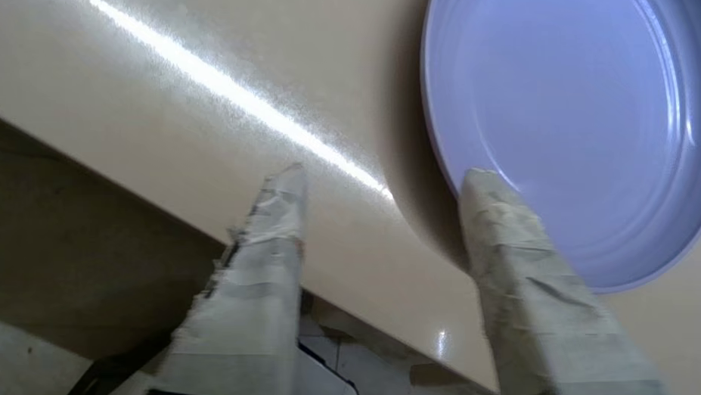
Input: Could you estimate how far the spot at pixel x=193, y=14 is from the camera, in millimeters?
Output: 191 millimeters
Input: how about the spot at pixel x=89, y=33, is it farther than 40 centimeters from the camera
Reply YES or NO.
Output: NO
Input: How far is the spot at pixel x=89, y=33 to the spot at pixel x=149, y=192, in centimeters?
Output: 6.2 centimeters
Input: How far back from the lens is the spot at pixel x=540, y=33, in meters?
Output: 0.248 meters
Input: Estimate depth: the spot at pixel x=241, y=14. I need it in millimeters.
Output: 199 millimeters
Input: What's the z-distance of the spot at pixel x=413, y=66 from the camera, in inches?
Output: 8.9 inches
